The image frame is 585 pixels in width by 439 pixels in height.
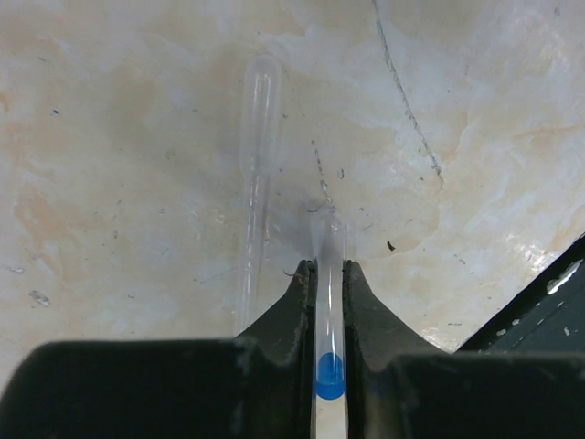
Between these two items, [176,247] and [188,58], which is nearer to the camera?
[188,58]

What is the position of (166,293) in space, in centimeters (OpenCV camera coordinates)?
(-5.2, 3.1, 17.2)

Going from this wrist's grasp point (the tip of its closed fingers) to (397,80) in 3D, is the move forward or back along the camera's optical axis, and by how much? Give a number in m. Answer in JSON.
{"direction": "back", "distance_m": 0.019}

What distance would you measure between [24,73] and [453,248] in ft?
0.542

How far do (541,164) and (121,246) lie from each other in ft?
0.540

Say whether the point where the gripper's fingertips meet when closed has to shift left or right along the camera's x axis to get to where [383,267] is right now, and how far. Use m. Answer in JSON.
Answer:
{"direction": "right", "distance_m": 0.022}

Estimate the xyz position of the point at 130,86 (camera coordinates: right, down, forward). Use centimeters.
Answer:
(-5.4, -4.5, 13.8)

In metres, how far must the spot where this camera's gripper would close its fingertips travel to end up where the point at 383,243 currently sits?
0.024

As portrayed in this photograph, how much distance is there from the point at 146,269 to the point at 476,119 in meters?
0.140

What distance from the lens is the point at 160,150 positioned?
146 mm

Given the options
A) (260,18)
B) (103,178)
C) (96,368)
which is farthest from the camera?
(103,178)

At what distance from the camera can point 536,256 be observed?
0.495ft

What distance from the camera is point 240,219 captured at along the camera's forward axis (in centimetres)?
15.5

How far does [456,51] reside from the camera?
0.123 metres

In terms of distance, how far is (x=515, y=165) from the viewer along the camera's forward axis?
137 millimetres

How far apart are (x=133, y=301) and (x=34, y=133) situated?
74mm

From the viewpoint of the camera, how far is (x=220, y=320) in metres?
0.176

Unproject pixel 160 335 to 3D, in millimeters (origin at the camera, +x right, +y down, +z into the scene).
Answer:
(-58, 52, 182)

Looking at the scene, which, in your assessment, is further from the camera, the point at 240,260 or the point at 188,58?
the point at 240,260

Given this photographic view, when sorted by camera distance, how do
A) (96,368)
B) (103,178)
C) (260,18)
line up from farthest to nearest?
(103,178) > (260,18) > (96,368)

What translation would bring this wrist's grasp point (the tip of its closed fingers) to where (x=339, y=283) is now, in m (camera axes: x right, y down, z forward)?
(-0.001, 0.000, -0.033)

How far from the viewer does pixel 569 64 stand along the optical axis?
0.397 feet

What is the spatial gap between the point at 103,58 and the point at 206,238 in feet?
0.232

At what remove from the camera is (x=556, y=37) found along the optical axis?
0.118 meters

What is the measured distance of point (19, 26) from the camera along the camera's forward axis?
133 mm

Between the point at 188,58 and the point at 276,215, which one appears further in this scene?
the point at 276,215

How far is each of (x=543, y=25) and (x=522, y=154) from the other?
0.042 m
